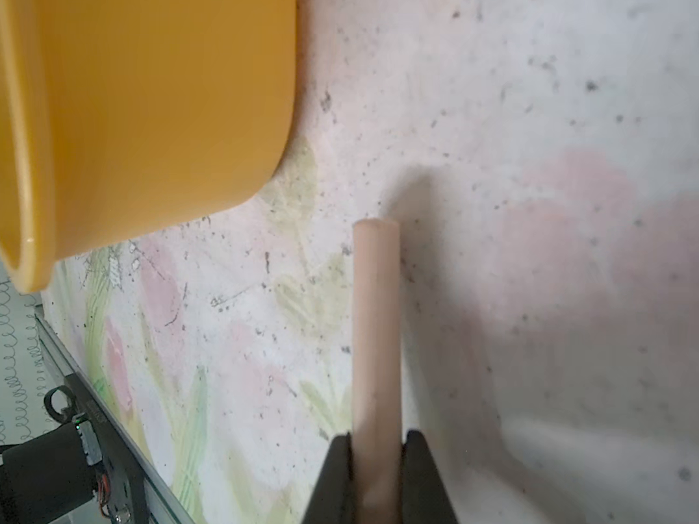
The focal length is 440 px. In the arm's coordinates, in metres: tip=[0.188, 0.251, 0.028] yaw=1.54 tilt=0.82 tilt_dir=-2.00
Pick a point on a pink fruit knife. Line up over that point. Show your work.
Pink fruit knife: pixel (375, 311)
Going straight down, the gripper lands at: (427, 418)
Gap right in the picture: about 0.002 m
Gap up in the picture: about 0.033 m
Picture right, in the arm's axes = (cos(yaw), sin(yaw)) = (cos(1.54), sin(1.54)) = (0.031, 1.000)
Picture up, in the arm's axes = (-sin(yaw), cos(yaw)) = (-1.000, 0.031)
Move = gap right * picture right + gap up * picture up = 0.002 * (0.031, 1.000) + 0.033 * (-1.000, 0.031) = (-0.033, 0.003) m
Goal = tip + move = (0.188, 0.251) + (-0.033, 0.003) = (0.155, 0.254) m
Length of the move = sqrt((-0.033)^2 + 0.003^2) = 0.033 m
Lined up before the move (within 0.02 m)? 0.033 >= 0.02, so no
